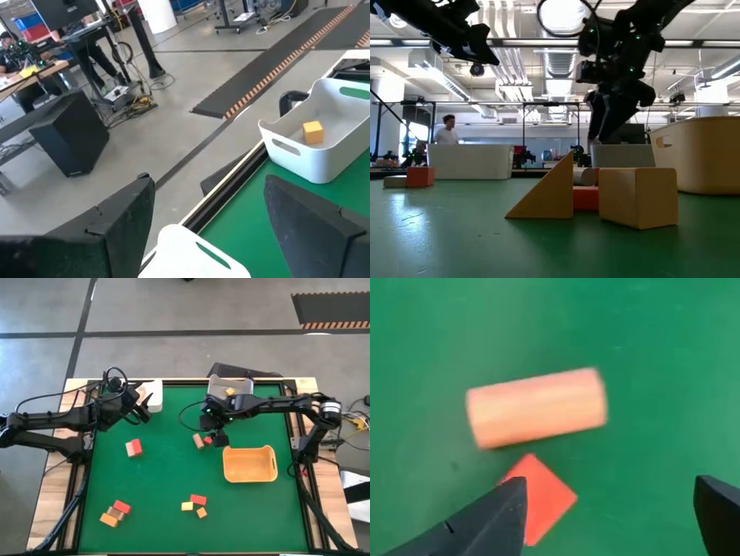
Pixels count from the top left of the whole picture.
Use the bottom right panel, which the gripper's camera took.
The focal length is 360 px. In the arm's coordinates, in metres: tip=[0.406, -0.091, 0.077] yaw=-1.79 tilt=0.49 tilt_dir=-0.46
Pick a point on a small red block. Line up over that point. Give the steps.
Small red block: at (538, 501)
Going straight down, the gripper lands at: (585, 487)
Offset right in the picture ≈ -0.025 m
Offset up in the picture ≈ -0.006 m
Picture right, in the arm's axes = (cos(yaw), sin(yaw)) = (cos(-1.79), sin(-1.79)) = (-0.217, -0.976)
Picture up, in the arm's axes = (-sin(yaw), cos(yaw)) = (0.976, -0.217)
Move = offset right × picture right + offset up × picture up = -0.025 × (-0.217, -0.976) + (-0.006) × (0.976, -0.217) = (0.000, 0.026) m
Goal = tip + move = (0.406, -0.091) + (0.000, 0.026) = (0.406, -0.065) m
Distance to move = √(0.000² + 0.026²) = 0.026 m
Lined up before the move (within 0.02 m)? 0.026 ≥ 0.02, so no
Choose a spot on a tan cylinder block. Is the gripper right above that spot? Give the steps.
Tan cylinder block: at (535, 406)
Going straight down, the gripper lands at: (585, 487)
Offset right in the picture ≈ -0.028 m
Offset up in the picture ≈ 0.038 m
Picture right, in the arm's axes = (cos(yaw), sin(yaw)) = (cos(-1.79), sin(-1.79)) = (-0.217, -0.976)
Picture up, in the arm's axes = (-sin(yaw), cos(yaw)) = (0.976, -0.217)
Move = offset right × picture right + offset up × picture up = -0.028 × (-0.217, -0.976) + 0.038 × (0.976, -0.217) = (0.043, 0.019) m
Goal = tip + move = (0.406, -0.091) + (0.043, 0.019) = (0.449, -0.072) m
Distance to move = √(0.043² + 0.019²) = 0.047 m
Lined up (within 0.02 m)? 0.047 ≥ 0.02, so no
